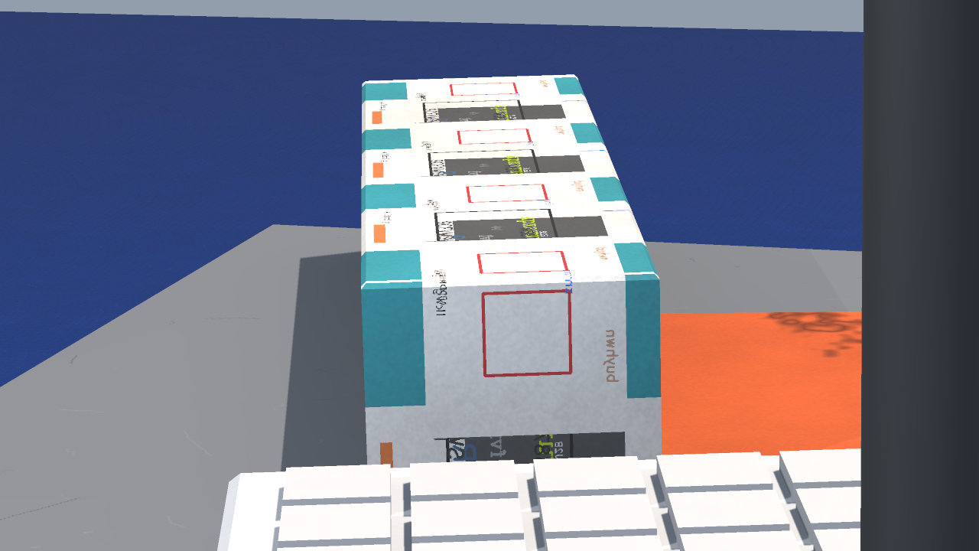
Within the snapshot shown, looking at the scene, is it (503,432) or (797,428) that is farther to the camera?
(797,428)

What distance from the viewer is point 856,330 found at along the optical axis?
590 millimetres

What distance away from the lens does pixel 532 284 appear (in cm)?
47.8

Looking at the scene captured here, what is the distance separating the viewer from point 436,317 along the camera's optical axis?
47.9 cm

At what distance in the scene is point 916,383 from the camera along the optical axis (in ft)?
0.91

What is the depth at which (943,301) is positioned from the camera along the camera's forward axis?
274mm

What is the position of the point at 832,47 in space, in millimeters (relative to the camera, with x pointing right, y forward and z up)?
(548, 4746, 364)

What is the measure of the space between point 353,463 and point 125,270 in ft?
9.47

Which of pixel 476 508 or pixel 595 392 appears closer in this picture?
pixel 476 508

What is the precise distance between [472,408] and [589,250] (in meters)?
0.04

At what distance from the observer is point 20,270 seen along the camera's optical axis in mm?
3386

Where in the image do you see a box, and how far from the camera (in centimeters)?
(501, 278), 47.9 centimeters

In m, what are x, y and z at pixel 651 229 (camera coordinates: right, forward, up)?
(0.192, 3.514, 0.055)

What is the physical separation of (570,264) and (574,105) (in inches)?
5.62

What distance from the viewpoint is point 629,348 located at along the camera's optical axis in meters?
0.48

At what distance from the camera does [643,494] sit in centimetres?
43.9

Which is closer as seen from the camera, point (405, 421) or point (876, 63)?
point (876, 63)
